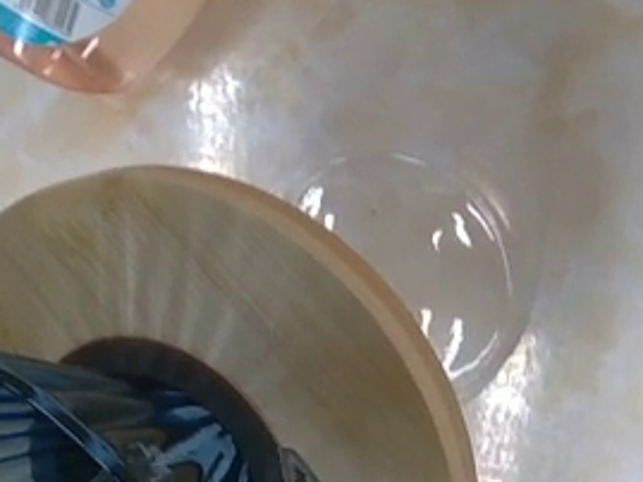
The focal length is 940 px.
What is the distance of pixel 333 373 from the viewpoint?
15.3cm

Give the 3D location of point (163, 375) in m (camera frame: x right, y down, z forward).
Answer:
(-0.028, 0.024, 0.166)

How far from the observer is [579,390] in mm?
288

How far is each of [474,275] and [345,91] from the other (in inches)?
2.71

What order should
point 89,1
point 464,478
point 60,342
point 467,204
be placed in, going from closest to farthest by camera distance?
1. point 464,478
2. point 60,342
3. point 89,1
4. point 467,204

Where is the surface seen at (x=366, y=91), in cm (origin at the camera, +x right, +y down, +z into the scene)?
(1.3, -4.5, 29.3)

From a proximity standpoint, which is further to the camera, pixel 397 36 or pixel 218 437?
pixel 397 36

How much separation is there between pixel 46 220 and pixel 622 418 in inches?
7.47

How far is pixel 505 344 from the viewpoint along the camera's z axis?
294mm

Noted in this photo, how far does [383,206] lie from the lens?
11.80 inches

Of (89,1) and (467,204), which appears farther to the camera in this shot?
(467,204)

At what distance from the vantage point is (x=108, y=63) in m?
0.283

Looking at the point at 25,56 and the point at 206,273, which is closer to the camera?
the point at 206,273

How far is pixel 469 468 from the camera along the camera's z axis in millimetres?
157

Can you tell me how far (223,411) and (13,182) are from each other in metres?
0.228

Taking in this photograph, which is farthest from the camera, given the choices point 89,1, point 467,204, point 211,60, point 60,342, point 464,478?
point 211,60

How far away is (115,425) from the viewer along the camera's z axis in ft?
0.460

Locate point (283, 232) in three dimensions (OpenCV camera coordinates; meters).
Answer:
(-0.006, -0.001, 0.151)

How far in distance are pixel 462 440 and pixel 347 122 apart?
16.0 cm

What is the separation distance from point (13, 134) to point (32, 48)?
8.3 centimetres

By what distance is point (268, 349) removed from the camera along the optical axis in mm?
156

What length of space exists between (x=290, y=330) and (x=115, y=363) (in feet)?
0.122

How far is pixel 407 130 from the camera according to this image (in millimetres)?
291
